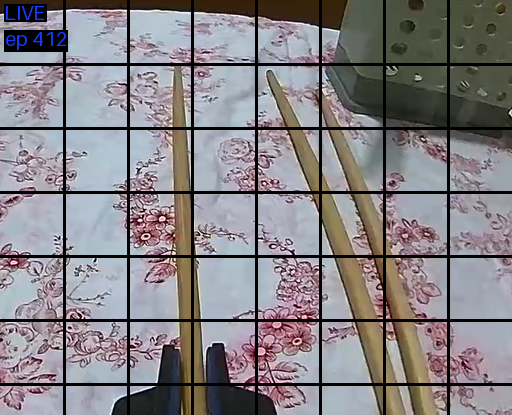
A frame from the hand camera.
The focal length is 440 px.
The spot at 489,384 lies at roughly 13.8 cm from the camera.
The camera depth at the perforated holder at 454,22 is 20.9 cm.
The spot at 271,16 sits 131.2 cm from the camera.
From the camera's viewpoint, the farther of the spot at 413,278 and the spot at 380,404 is the spot at 413,278.
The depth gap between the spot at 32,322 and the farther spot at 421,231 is 6.5 cm.
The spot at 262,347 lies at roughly 13.4 cm from the camera.
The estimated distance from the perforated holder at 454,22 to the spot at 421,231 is 12.0 cm.
